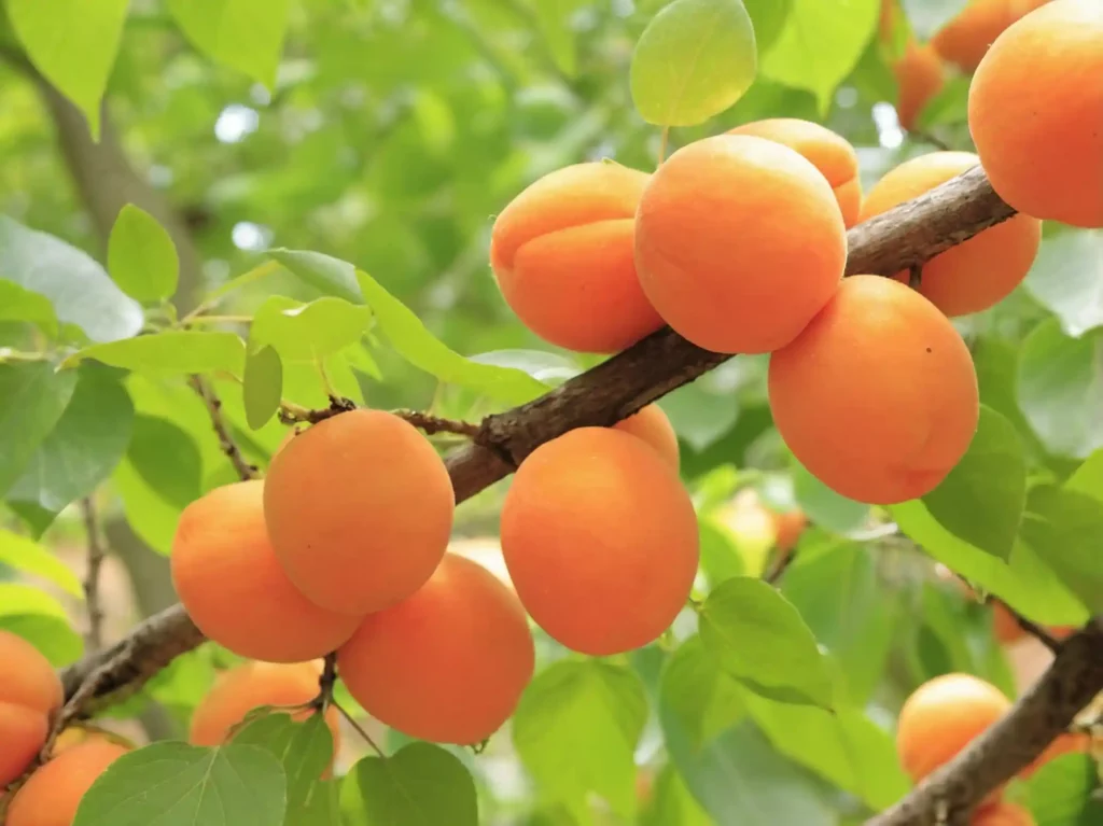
- Tell me how far into the scene the ripe apricot near (876, 393) sits, measured from the camera. In millimeters, please. Leave out the unit.
= 299
- dist the thin twig near (93, 577) to the apricot near (600, 541) (millimeters)? Leave out the unit.
= 215
- Point (723, 262) from the ripe apricot near (876, 393), distance (millimeters)? Leave out the unit.
= 39
- Is the apricot near (600, 541) nearer the camera than point (16, 693), or is it the reverse?
= apricot near (600, 541)
